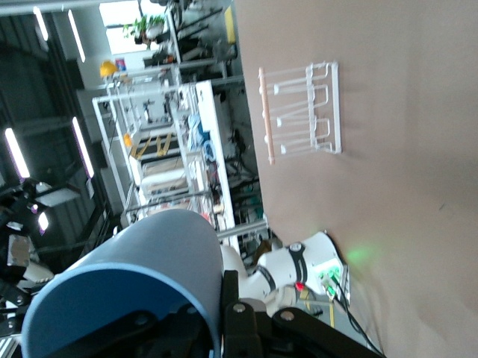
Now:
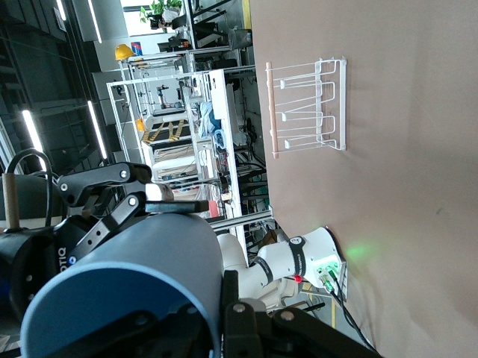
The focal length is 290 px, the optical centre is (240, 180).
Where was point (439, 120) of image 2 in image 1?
[437, 116]
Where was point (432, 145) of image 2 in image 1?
[431, 141]
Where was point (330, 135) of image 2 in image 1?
[325, 138]
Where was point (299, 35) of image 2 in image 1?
[288, 42]
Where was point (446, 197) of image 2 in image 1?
[448, 192]
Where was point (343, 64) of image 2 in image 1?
[335, 67]
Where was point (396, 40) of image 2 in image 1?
[387, 41]
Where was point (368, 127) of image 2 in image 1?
[364, 128]
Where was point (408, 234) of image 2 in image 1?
[411, 232]
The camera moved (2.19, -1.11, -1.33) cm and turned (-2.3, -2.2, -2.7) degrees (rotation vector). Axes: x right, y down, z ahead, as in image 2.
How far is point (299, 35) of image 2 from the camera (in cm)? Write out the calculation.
Same point in image 1: (288, 42)
Lens distortion: small
Without the rotation = (288, 42) rotated by (2.3, 2.2, 2.7) degrees = (308, 29)
Disparity in x = 308 − 299 = 9 px, too small to triangulate
Depth ≈ 90.1 cm
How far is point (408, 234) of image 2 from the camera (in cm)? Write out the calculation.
Same point in image 1: (411, 232)
Lens distortion: small
Without the rotation = (411, 232) rotated by (2.3, 2.2, 2.7) degrees = (423, 230)
Disparity in x = 423 − 408 = 15 px
Pixels from centre = 423 − 240 = 183 px
Depth = (focal length × move right − pixels from centre × move ahead) ÷ disparity = (290 × 2.19 − 183 × (-1.33)) ÷ 15 = (635.1 − (-243.39)) ÷ 15 = 878.49 ÷ 15 = 58.6 cm
